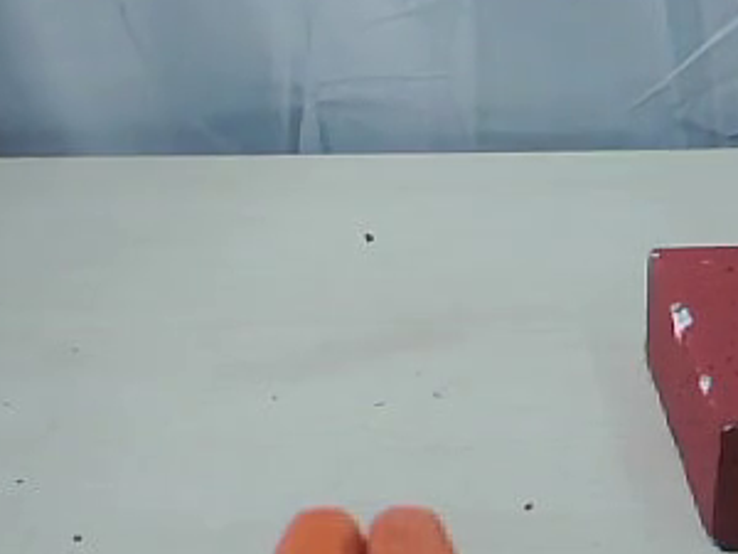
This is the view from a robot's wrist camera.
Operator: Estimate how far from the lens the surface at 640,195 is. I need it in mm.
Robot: 641 mm.
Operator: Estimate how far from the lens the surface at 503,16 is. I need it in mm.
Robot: 725 mm.
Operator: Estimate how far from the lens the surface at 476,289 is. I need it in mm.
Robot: 560 mm.
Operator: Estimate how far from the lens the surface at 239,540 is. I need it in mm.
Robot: 413 mm.
